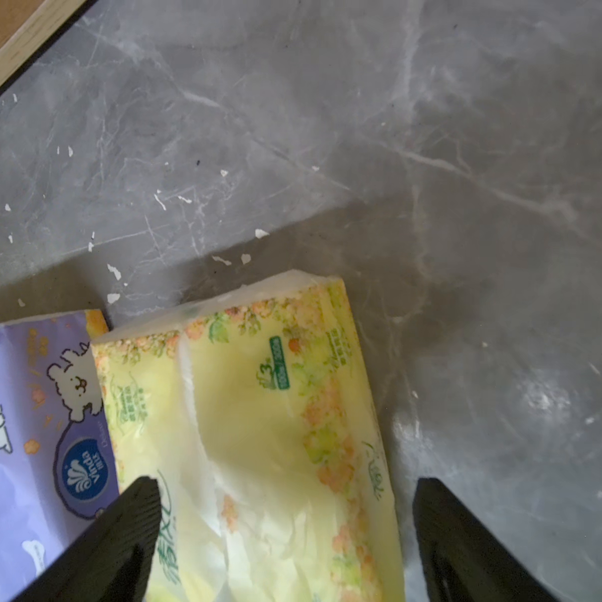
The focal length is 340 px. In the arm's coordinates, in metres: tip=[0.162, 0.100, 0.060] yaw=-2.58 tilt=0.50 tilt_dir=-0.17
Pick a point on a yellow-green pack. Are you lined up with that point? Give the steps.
Yellow-green pack: at (259, 417)
Spot straight below the gripper: (283, 495)
Error right in the picture ~ -0.008 m
Error up in the picture ~ 0.019 m
Picture right, in the arm's axes = (cos(yaw), sin(yaw)) = (cos(-2.58), sin(-2.58)) = (-0.846, -0.533)
Picture up, in the arm's axes = (-sin(yaw), cos(yaw)) = (0.533, -0.846)
Move = error right * picture right + error up * picture up = -0.008 * (-0.846, -0.533) + 0.019 * (0.533, -0.846) = (0.017, -0.012) m
New position = tip + move = (0.162, 0.100) + (0.017, -0.012) = (0.179, 0.088) m
Distance to move = sqrt(0.017**2 + (-0.012)**2) = 0.021 m
Lined up (within 0.02 m)? 0.021 >= 0.02, so no
